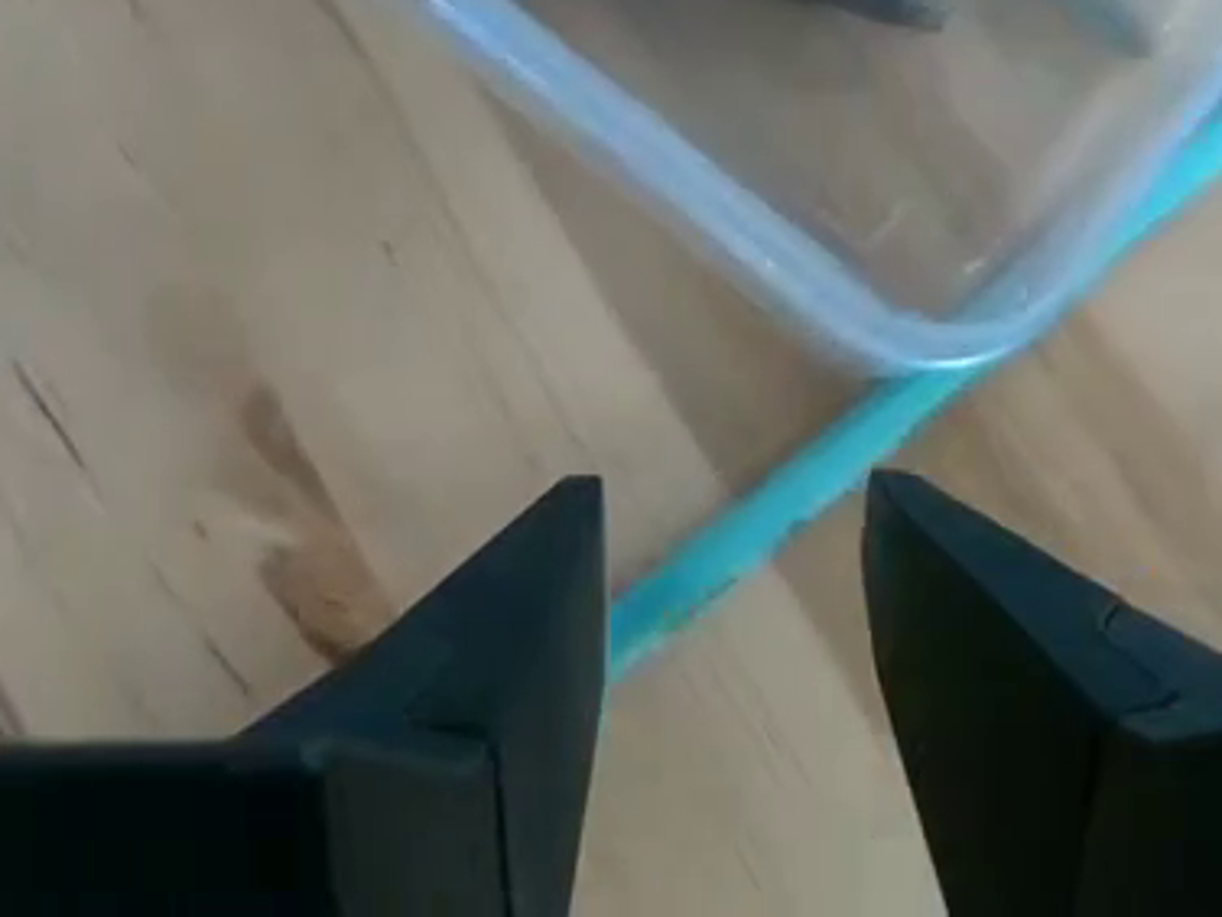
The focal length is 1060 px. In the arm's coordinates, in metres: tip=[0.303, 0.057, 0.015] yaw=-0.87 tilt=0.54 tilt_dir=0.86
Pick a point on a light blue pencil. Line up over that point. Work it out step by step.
Light blue pencil: pixel (745, 538)
Going straight down, the gripper lands at: (731, 522)
Error right in the picture ≈ 0.002 m
Error up in the picture ≈ -0.001 m
Picture right, in the arm's axes = (cos(yaw), sin(yaw)) = (cos(-0.87), sin(-0.87)) = (0.645, -0.764)
Picture up, in the arm's axes = (-sin(yaw), cos(yaw)) = (0.764, 0.645)
Move = error right × picture right + error up × picture up = 0.002 × (0.645, -0.764) + (-0.001) × (0.764, 0.645) = (0.001, -0.002) m
Goal = tip + move = (0.303, 0.057) + (0.001, -0.002) = (0.304, 0.055) m
Distance to move = √(0.001² + (-0.002)²) = 0.002 m
Already lined up (within 0.02 m)? 0.002 < 0.02, so yes
